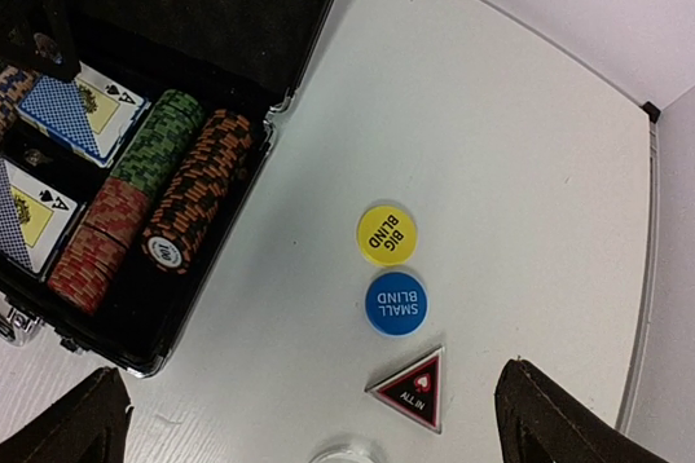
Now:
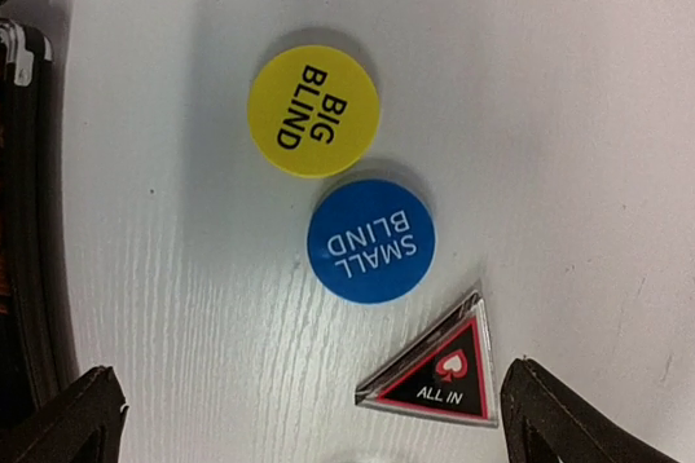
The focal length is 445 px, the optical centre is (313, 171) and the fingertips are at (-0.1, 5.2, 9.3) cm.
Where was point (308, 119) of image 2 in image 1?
[385, 237]
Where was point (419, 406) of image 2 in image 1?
[400, 404]
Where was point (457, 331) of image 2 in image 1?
[428, 362]
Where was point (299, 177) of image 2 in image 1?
[372, 261]
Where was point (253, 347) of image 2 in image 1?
[320, 340]
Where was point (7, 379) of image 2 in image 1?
[119, 316]
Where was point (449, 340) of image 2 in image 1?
[424, 366]
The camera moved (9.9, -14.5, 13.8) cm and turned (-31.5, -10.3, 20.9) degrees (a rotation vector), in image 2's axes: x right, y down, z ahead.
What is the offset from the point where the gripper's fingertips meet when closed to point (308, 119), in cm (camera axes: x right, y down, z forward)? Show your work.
Match in image 1: (385, 237)
Lens distortion: small
Without the rotation = (385, 237) rotated by (31.5, 10.3, -20.9) degrees = (454, -70)
Parallax in y = -70 − 119 = -189 px
Pixels from centre = -70 − 171 = -241 px
Depth = (focal length × move down − pixels from centre × move ahead) / parallax = (445 × (-14.5) − (-241) × 13.8) / (-189) = (-6452.5 − (-3325.8)) / (-189) = -3126.7 / (-189) = 16.5 cm
Right of the camera = (x − centre x) × depth / focal length = (308 − 313) × 16.5 / 445 = -0.2 cm
Down from the camera = (y − centre y) × depth / focal length = (119 − 171) × 16.5 / 445 = -1.9 cm
Offset = (right, down, depth) − fingertips = (-0.2, -1.9, 16.5) − (-0.1, 5.2, 9.3) = (-0.1, -7.1, 7.2) cm
If I closed now, would that point be between the fingertips? no
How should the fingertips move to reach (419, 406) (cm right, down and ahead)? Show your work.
Match in image 1: (400, 404)
Lens distortion: large, but it has little effect on this depth
Without the rotation = (400, 404) rotated by (31.5, 10.3, -20.9) degrees = (506, 93)
Parallax in y = 93 − 406 = -313 px
Pixels from centre = 93 − 171 = -78 px
Depth = (focal length × move down − pixels from centre × move ahead) / parallax = (445 × (-14.5) − (-78) × 13.8) / (-313) = (-6452.5 − (-1076.4)) / (-313) = -5376.1 / (-313) = 17.2 cm
Right of the camera ≈ 4.7 cm
Down from the camera ≈ 10.3 cm
Offset = (right, down, depth) − fingertips = (4.7, 10.3, 17.2) − (-0.1, 5.2, 9.3) = (4.8, 5.1, 7.9) cm
If I closed now, would that point be between the fingertips? no
